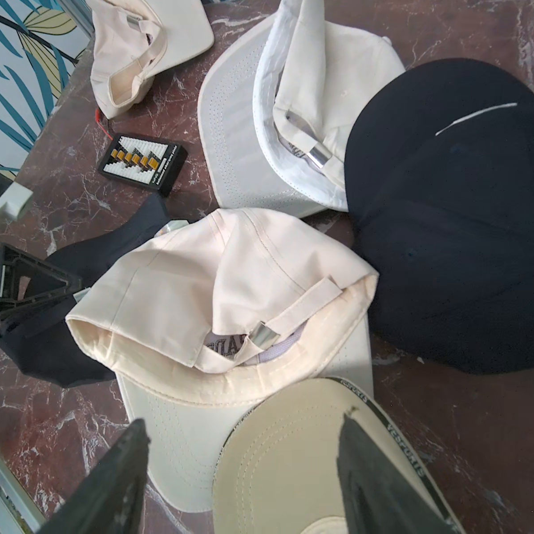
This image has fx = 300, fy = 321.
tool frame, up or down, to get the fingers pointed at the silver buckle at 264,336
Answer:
down
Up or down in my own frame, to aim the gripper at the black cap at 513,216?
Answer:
up
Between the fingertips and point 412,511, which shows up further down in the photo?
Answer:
point 412,511
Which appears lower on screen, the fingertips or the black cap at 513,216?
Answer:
the fingertips
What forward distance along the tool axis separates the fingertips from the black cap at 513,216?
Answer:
roughly 0.080 meters
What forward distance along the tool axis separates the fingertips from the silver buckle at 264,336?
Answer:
roughly 0.107 meters
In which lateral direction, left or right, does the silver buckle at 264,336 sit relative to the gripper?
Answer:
right
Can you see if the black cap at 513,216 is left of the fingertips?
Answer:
no
